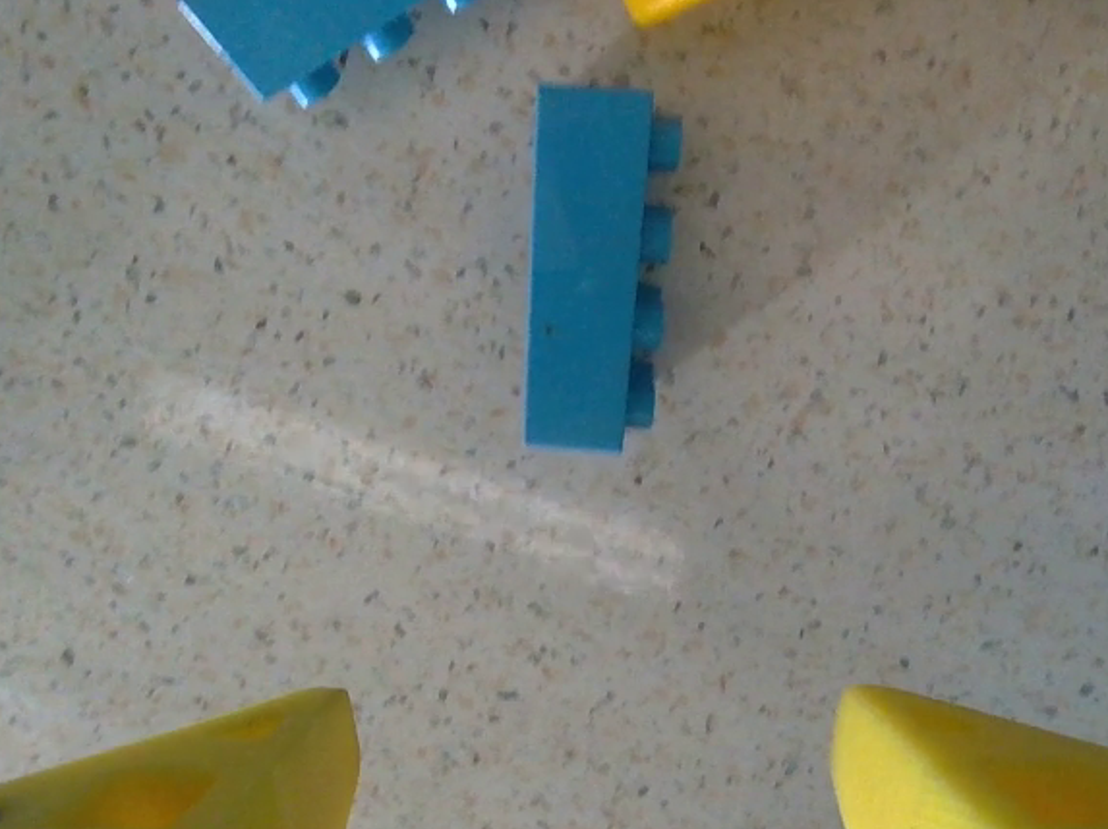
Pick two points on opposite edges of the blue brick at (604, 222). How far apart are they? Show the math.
Actual span ≈ 6.3 cm
Opposite edges: (595, 451), (610, 88)
Span in the image = √((610 - 595)² + (451 - 88)²) = 363 px
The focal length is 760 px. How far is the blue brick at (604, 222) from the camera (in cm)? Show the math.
Depth = focal length × actual span / span in the image = 760 × 6.3 / 363 = 13.2 cm
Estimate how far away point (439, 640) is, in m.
0.199
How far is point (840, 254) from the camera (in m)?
0.158
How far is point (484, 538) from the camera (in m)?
0.188
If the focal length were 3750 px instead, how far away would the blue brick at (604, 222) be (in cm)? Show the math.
Depth = focal length × actual span / span in the image = 3750 × 6.3 / 363 = 65.1 cm
